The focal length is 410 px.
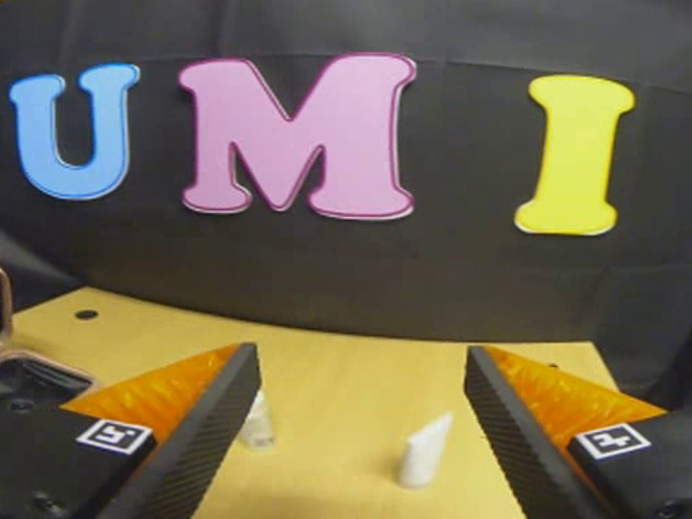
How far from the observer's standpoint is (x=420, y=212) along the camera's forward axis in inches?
23.22

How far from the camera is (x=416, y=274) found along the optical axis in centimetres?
64.0

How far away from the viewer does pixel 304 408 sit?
0.573 m

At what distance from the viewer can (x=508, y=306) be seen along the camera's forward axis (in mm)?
642

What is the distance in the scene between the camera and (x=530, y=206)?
55.7 centimetres

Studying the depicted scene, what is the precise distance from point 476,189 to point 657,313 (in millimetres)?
474

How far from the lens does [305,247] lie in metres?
0.648

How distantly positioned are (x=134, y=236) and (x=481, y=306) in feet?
2.094

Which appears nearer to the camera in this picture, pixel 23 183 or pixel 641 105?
pixel 641 105

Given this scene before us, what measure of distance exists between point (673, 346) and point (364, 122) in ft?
2.622

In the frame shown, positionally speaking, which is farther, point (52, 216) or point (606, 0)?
point (52, 216)

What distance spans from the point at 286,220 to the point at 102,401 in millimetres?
548

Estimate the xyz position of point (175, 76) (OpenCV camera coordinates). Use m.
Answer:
(-0.279, -0.322, 0.550)

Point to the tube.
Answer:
(428,450)

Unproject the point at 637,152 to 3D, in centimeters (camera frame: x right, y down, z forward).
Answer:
(44.8, -17.2, 48.6)

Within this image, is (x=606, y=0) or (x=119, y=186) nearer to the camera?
(x=606, y=0)

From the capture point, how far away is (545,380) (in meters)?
0.114

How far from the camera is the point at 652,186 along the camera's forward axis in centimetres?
50.2
